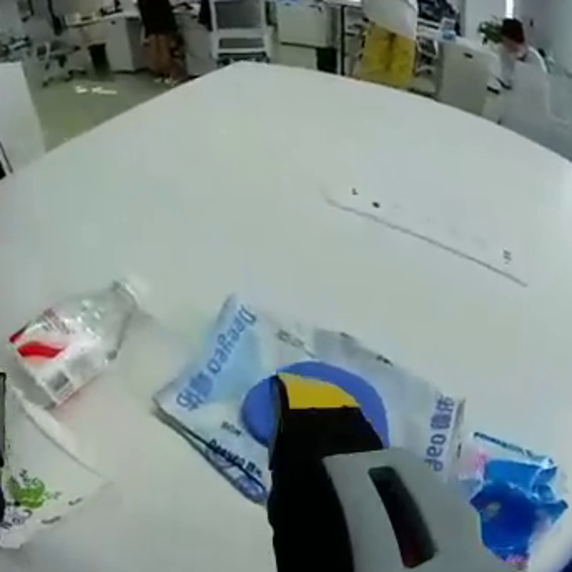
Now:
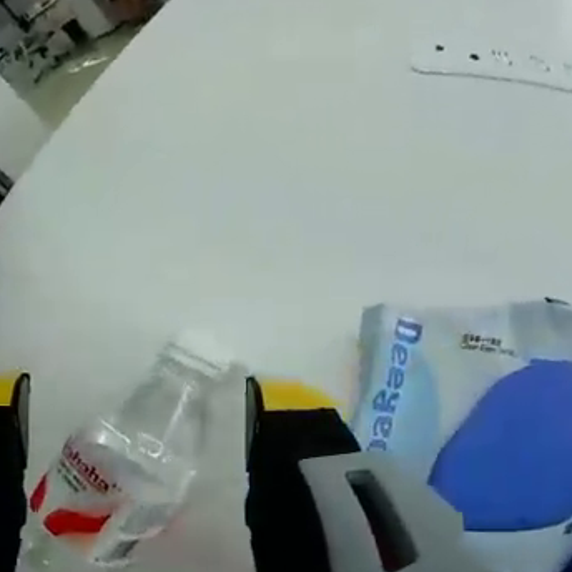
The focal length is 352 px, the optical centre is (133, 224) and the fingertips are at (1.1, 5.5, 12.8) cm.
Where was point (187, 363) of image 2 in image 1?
[130, 290]
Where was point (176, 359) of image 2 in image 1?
[125, 287]
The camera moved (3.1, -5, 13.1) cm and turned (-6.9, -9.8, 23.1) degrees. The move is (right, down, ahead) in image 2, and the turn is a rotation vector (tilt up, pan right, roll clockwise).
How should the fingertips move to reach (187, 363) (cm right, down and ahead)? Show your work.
In image 1: (130, 290)
Lens distortion: small
Corrected for the turn = (130, 290) rotated by (6.9, 9.8, -23.1) degrees = (207, 233)
Disparity in y = 233 - 363 = -130 px
Pixels from centre = 233 - 224 = 9 px
Depth = (focal length × move down - pixels from centre × move ahead) / disparity = (352 × (-5) - 9 × 13.1) / (-130) = (-1760 - 117.9) / (-130) = -1877.9 / (-130) = 14.4 cm
Right of the camera ≈ 2.4 cm
Down from the camera ≈ 6.1 cm
From the fingertips = (right, down, depth) - fingertips = (2.4, 6.1, 14.4) - (1.1, 5.5, 12.8) = (1.3, 0.6, 1.6) cm
Would closing now pinch that exact spot? no
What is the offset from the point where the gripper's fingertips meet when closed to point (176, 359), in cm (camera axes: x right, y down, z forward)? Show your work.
In image 1: (125, 287)
Lens distortion: small
Corrected for the turn = (125, 287) rotated by (6.9, 9.8, -23.1) degrees = (201, 232)
Disparity in y = 232 - 359 = -127 px
Pixels from centre = 232 - 224 = 8 px
Depth = (focal length × move down - pixels from centre × move ahead) / disparity = (352 × (-5) - 8 × 13.1) / (-127) = (-1760 - 104.8) / (-127) = -1864.8 / (-127) = 14.7 cm
Right of the camera ≈ 1.9 cm
Down from the camera ≈ 6.0 cm
From the fingertips = (right, down, depth) - fingertips = (1.9, 6.0, 14.7) - (1.1, 5.5, 12.8) = (0.8, 0.5, 1.9) cm
Would closing now pinch that exact spot? no
